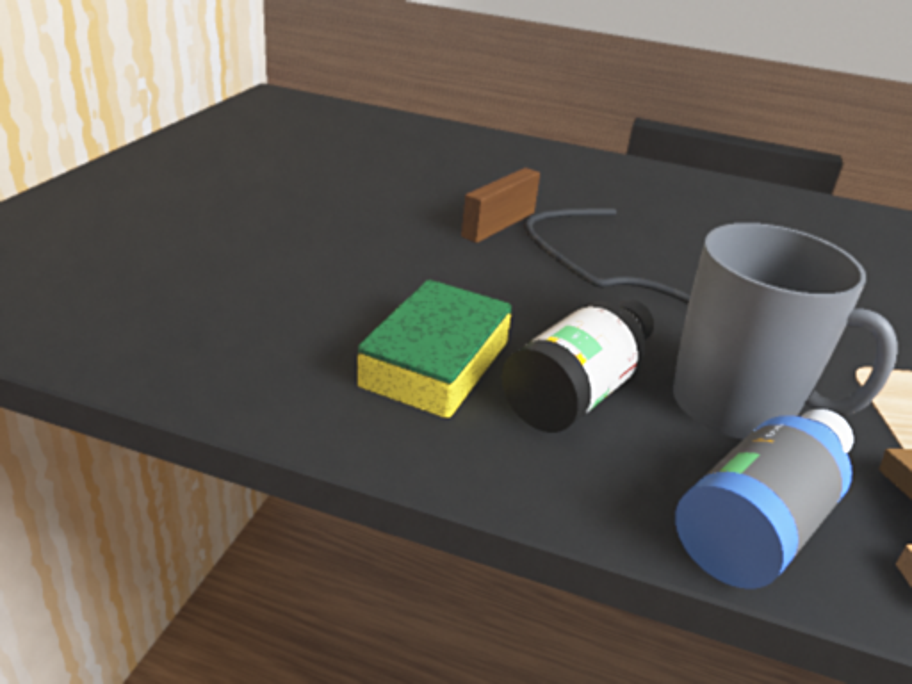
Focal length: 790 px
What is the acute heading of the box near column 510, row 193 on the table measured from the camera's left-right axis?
53°.

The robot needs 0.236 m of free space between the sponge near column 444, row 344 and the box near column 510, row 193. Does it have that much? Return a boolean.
False

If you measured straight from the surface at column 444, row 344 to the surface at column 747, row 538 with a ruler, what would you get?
0.203 m.

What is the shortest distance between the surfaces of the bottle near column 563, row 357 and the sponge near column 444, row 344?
0.020 m.

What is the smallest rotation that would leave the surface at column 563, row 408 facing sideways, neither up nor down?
0°.

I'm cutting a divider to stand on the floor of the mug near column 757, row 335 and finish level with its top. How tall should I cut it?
0.103 m.

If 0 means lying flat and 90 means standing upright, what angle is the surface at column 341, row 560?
0°.

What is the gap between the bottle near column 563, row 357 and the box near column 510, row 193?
0.167 m.

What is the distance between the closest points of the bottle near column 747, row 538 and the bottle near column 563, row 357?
0.077 m.

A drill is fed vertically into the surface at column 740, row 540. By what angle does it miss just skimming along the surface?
0°.

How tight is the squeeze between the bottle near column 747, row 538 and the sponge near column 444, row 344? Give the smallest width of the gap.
0.142 m.

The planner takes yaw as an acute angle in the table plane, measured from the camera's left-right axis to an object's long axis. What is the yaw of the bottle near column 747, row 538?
46°.

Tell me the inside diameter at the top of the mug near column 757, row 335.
0.084 m.

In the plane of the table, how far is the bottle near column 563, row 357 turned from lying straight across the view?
50°.

